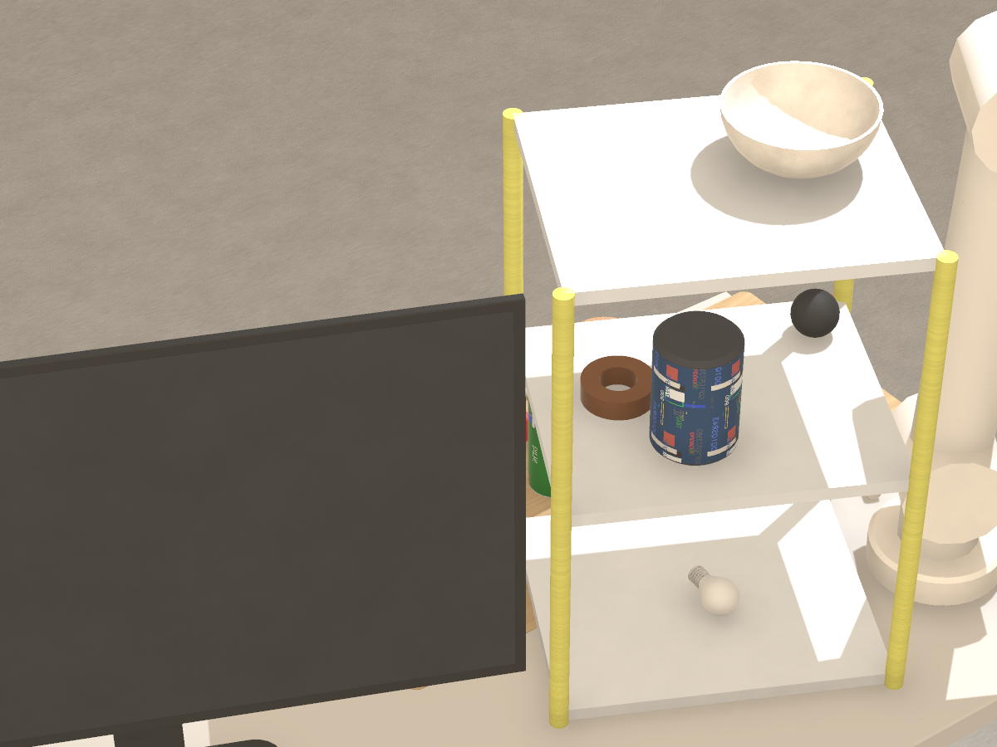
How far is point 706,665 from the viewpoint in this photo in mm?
2264

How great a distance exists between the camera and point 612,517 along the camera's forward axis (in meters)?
2.09

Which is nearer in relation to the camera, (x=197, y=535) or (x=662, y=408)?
(x=197, y=535)

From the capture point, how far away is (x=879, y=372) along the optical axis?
362.5 cm

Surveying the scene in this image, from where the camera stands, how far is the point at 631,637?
2.29m

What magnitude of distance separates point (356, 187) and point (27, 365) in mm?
2203

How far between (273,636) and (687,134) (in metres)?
0.53

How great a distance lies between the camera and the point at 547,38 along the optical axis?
4.32m

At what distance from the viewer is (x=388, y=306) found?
375.1 centimetres

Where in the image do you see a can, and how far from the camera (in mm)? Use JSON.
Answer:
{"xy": [696, 388], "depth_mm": 2072}

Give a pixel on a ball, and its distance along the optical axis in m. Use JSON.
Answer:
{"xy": [815, 313], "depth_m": 2.231}

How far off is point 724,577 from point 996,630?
246mm

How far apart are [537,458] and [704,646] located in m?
0.26

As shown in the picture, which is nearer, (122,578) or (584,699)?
(122,578)

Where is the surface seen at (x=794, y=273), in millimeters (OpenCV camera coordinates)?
(224, -76, 1961)

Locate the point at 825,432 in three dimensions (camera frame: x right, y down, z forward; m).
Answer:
(0.273, 0.050, 2.160)

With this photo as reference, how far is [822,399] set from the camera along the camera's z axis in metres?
2.19

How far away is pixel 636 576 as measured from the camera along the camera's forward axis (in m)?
2.35
